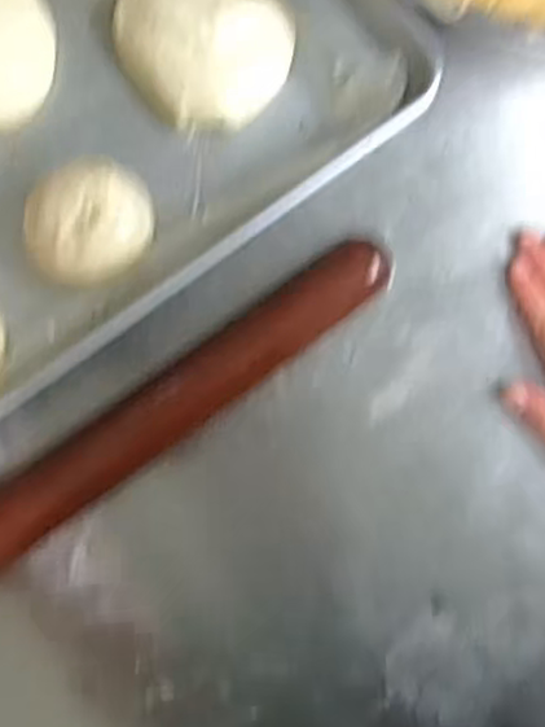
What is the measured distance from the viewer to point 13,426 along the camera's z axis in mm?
531

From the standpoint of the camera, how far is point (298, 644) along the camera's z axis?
0.526 meters

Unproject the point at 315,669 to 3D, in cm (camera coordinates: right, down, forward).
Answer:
(2.6, 17.3, 52.4)

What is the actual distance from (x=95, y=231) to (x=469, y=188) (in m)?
0.226

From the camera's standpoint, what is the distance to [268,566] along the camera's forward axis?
20.90 inches

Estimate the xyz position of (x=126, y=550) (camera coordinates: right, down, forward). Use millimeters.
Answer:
(-82, 105, 527)

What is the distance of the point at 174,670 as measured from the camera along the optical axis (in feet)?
1.731

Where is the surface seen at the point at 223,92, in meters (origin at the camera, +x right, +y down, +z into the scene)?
(-0.028, -0.158, 0.517)

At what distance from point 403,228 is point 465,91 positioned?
0.096 m

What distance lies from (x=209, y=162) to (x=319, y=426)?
6.77 inches

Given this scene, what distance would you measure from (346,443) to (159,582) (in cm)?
13.3

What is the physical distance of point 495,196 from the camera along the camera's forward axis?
0.543 metres

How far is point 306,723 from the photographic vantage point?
0.522 metres

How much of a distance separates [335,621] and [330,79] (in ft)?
1.038

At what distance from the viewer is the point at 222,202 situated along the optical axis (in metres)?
0.535

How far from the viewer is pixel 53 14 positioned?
533 millimetres

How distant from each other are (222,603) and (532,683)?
18.4 cm

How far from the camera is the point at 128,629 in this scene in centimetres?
52.7
